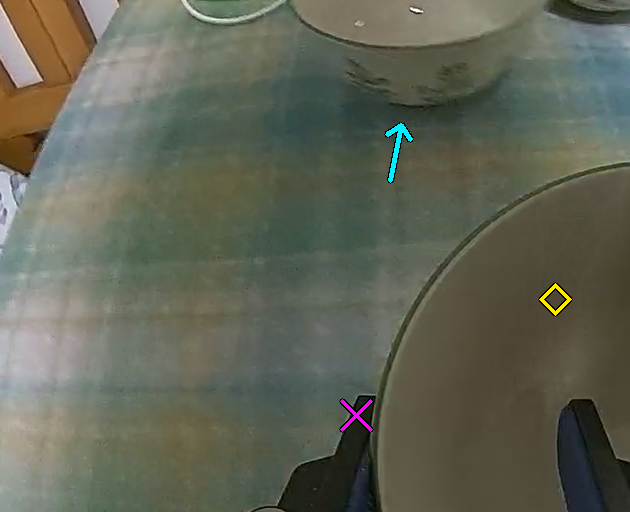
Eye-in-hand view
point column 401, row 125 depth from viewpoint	29.3 cm
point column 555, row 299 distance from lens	12.4 cm
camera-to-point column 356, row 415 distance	11.0 cm
